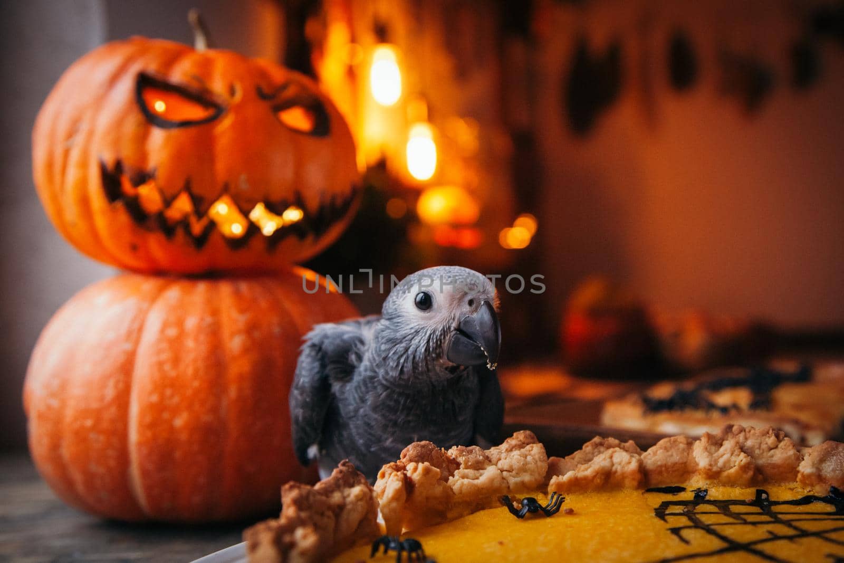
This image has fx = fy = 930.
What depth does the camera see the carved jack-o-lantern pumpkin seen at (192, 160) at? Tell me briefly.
Somewhere near 638 mm.
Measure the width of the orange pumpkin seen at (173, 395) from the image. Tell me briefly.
The orange pumpkin seen at (173, 395): about 244 mm.
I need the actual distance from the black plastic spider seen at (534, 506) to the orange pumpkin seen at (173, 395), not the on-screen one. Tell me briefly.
Approximately 297 mm.
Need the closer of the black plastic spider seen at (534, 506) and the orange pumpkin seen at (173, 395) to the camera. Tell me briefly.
The black plastic spider, by the look of it.
